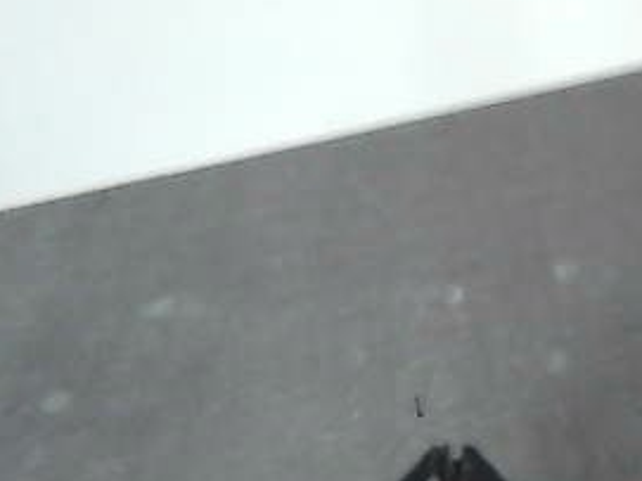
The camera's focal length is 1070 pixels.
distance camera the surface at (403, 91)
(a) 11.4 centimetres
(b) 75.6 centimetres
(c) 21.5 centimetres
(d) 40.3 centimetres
(b)
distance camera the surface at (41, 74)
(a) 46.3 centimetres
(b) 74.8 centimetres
(b)
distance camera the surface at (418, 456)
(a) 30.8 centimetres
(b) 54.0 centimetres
(b)
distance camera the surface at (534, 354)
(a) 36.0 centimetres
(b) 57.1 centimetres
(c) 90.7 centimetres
(b)
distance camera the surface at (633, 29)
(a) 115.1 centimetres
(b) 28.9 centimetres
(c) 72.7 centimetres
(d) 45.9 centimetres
(c)
